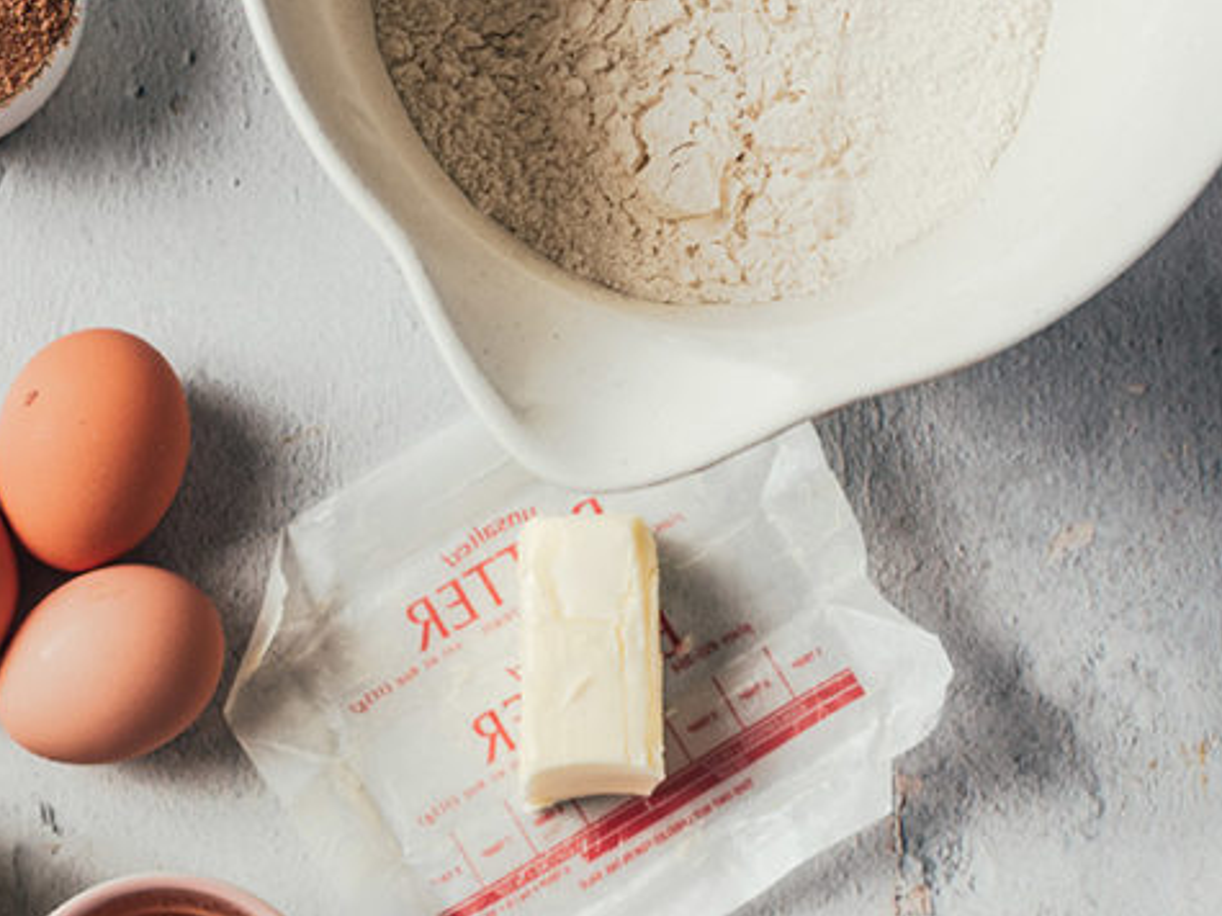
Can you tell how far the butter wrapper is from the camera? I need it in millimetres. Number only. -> 622
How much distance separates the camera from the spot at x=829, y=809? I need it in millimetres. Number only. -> 613
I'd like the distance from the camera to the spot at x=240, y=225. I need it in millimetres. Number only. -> 623
